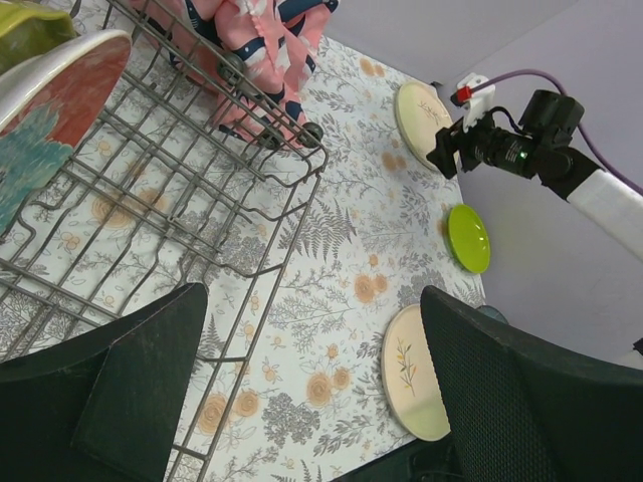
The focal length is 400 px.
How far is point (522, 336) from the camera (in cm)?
9.4
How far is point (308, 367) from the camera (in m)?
0.508
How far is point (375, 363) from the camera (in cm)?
58.2
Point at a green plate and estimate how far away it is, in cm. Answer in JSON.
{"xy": [467, 233], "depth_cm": 83.8}
